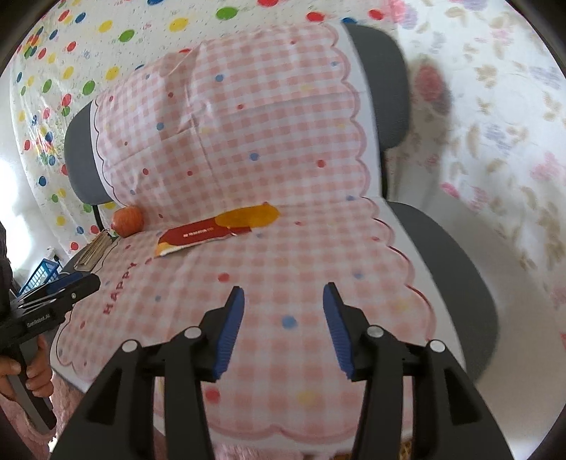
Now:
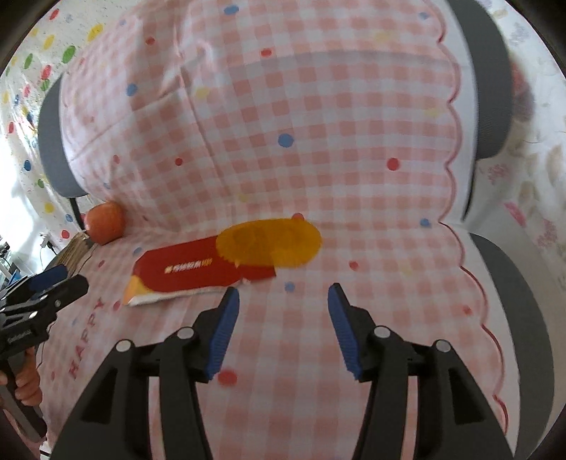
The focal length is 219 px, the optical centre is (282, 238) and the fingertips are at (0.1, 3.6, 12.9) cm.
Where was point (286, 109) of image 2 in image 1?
[252, 138]
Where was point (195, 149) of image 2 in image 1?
[201, 164]
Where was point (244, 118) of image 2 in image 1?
[229, 145]
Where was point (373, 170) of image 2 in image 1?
[309, 169]
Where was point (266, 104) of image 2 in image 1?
[241, 136]
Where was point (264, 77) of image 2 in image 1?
[240, 121]
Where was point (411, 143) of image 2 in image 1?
[330, 148]
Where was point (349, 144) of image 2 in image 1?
[291, 155]
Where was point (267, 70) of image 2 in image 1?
[241, 117]
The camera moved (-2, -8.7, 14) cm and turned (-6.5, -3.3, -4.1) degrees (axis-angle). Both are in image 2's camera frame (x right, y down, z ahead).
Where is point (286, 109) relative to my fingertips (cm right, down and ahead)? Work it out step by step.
Same point in image 1: (252, 138)
Lens distortion: too large to triangulate
Depth: about 18.1 cm
Right of the camera: about 0.3 cm
Down from the camera: about -12.3 cm
Offset = (right, down, depth) - fingertips = (0.3, -12.3, 18.1) - (0.1, 3.6, 12.9) = (0.2, -15.9, 5.2) cm
Between the fingers? no
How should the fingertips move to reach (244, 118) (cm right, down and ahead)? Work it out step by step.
Same point in image 1: (229, 145)
Lens distortion: too large to triangulate
Depth: about 18.9 cm
Right of the camera: about -3.7 cm
Down from the camera: about -11.9 cm
Offset = (right, down, depth) - fingertips = (-3.7, -11.9, 18.9) - (0.1, 3.6, 12.9) = (-3.8, -15.5, 6.0) cm
Between the fingers? no
